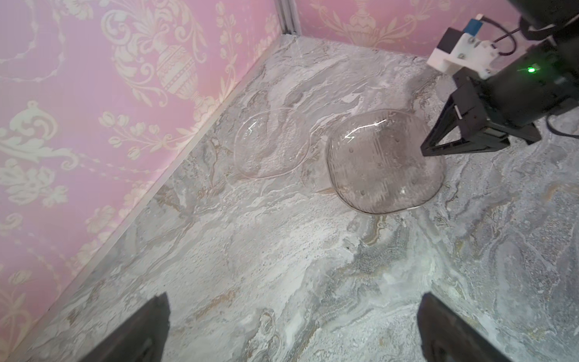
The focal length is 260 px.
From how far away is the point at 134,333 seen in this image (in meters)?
0.081

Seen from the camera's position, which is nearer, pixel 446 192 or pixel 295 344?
pixel 295 344

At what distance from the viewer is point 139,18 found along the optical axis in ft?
1.309

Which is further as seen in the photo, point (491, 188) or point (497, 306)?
point (491, 188)

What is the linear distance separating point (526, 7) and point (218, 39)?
0.502 metres

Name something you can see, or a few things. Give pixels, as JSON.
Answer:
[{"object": "clear glass plate", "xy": [271, 146]}]

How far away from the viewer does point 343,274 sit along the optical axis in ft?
1.160

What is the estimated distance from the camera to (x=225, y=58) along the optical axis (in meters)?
0.563

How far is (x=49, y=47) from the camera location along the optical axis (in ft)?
1.083

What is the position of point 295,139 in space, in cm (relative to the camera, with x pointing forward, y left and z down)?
(47.7, -1.2, -7.4)

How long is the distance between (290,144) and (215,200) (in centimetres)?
16.3

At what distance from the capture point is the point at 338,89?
0.506 meters

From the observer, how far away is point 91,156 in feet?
1.385

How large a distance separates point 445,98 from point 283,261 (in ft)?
1.230

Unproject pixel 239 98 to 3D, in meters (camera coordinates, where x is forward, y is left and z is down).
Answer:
(0.570, 0.111, -0.174)

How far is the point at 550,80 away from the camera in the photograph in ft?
0.682

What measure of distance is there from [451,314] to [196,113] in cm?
56.6

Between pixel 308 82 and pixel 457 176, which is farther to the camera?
pixel 308 82
